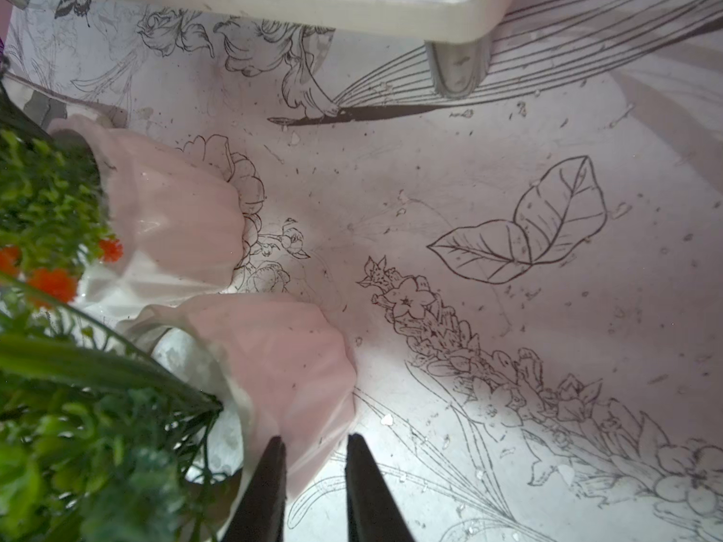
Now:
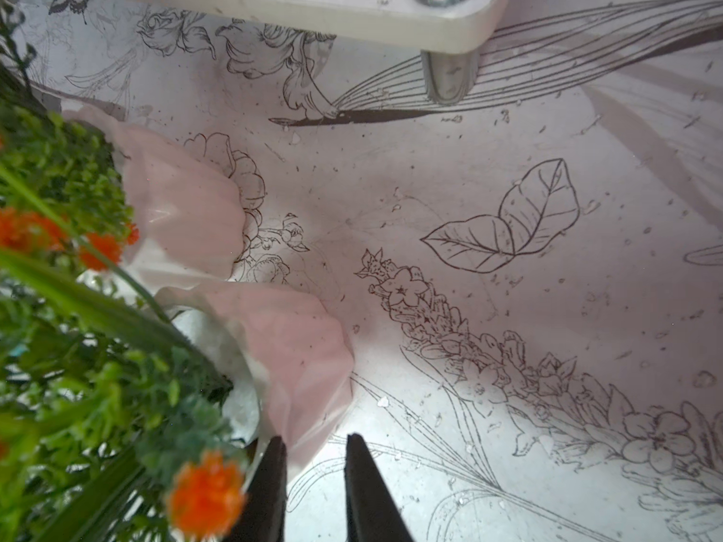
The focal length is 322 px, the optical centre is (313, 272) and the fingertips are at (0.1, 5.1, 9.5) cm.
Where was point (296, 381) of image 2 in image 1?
[286, 405]
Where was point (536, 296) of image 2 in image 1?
[556, 311]
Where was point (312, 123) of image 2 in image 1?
[312, 122]
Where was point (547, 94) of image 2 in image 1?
[570, 83]
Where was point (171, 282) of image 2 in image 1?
[164, 295]
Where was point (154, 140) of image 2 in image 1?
[144, 147]
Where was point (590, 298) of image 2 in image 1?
[618, 314]
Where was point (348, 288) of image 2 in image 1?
[350, 298]
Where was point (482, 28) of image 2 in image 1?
[489, 12]
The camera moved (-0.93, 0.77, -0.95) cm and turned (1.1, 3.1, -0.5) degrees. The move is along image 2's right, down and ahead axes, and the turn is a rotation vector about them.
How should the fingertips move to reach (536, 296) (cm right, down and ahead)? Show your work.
Same point in image 1: (556, 311)
Lens distortion: small
With the camera's turn undone = (556, 311) rotated by (-1.1, -3.1, 0.5) degrees = (530, 318)
Parallax in y = 318 − 296 = 22 px
Pixels from centre = 318 − 272 = 46 px
Depth = (focal length × move down − pixels from centre × move ahead) ÷ parallax = (322 × 0.77 − 46 × (-0.95)) ÷ 22 = (247.94 − (-43.7)) ÷ 22 = 291.64 ÷ 22 = 13.3 cm
Right of the camera = (x − centre x) × depth ÷ focal length = (536 − 313) × 13.3 ÷ 322 = 9.2 cm
Down from the camera = (y − centre y) × depth ÷ focal length = (296 − 272) × 13.3 ÷ 322 = 1.0 cm
Offset = (right, down, depth) − fingertips = (9.2, 1.0, 13.3) − (0.1, 5.1, 9.5) = (9.1, -4.1, 3.8) cm
Between the fingers? no
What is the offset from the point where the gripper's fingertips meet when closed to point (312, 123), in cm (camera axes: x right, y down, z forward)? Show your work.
Same point in image 1: (312, 122)
Lens distortion: small
With the camera's turn undone = (312, 122) rotated by (-1.1, -3.1, 0.5) degrees = (296, 129)
Parallax in x = 296 − 312 = -16 px
Pixels from centre = 296 − 313 = -17 px
Depth = (focal length × move right − pixels from centre × move ahead) ÷ parallax = (322 × (-0.93) − (-17) × (-0.95)) ÷ (-16) = (-299.46 − 16.15) ÷ (-16) = -315.61 ÷ (-16) = 19.7 cm
Right of the camera ≈ -0.1 cm
Down from the camera ≈ -8.5 cm
Offset = (right, down, depth) − fingertips = (-0.1, -8.5, 19.7) − (0.1, 5.1, 9.5) = (-0.2, -13.6, 10.2) cm
Between the fingers? no
